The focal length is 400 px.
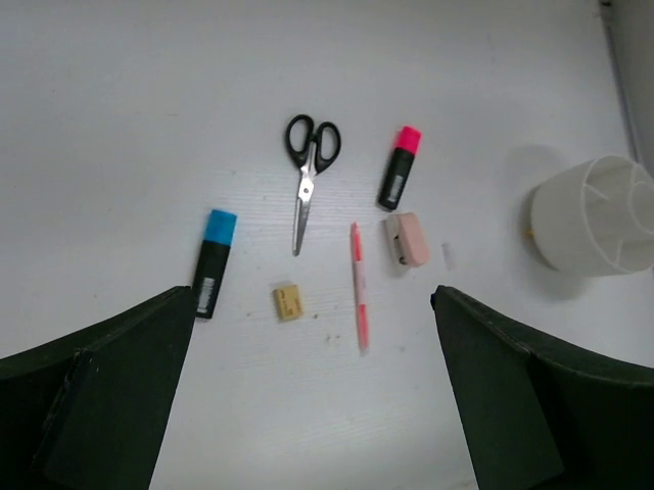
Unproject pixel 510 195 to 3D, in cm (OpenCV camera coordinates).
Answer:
(24.7, -7.6, 54.5)

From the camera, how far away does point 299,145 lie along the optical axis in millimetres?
444

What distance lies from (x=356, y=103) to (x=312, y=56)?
0.075 metres

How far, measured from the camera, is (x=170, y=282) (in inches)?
14.85

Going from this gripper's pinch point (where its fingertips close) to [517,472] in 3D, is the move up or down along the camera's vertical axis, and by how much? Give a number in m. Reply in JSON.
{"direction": "down", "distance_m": 0.033}

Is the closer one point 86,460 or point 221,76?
point 86,460

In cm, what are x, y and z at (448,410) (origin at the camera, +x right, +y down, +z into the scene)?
(13.6, 18.5, 45.8)

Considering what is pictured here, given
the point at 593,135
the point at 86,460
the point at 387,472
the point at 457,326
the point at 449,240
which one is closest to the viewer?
the point at 86,460

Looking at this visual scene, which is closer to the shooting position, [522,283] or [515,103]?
[522,283]

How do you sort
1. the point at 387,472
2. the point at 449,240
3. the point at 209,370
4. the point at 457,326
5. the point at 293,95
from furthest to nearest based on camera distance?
the point at 449,240 → the point at 293,95 → the point at 387,472 → the point at 209,370 → the point at 457,326

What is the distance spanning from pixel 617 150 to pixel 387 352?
527 millimetres

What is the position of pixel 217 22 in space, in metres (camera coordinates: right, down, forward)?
(-0.124, -0.250, 0.435)

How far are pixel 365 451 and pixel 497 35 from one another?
1.952 feet

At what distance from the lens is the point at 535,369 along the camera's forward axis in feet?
0.256

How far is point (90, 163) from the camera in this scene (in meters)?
0.369

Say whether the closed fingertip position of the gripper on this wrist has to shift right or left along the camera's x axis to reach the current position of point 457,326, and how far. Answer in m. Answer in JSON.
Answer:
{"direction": "right", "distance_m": 0.046}

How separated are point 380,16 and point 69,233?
1.460ft

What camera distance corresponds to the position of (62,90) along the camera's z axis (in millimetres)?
370

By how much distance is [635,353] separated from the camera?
58.1cm

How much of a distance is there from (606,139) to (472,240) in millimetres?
336

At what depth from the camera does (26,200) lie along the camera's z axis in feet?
1.136

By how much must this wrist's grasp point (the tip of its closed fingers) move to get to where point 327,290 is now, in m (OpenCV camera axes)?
(0.003, 0.026, 0.281)

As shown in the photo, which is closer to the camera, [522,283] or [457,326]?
[457,326]

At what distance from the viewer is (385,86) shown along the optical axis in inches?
19.72

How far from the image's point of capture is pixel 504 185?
0.544 m

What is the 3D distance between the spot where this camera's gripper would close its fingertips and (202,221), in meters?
0.279

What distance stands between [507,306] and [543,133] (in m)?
0.272
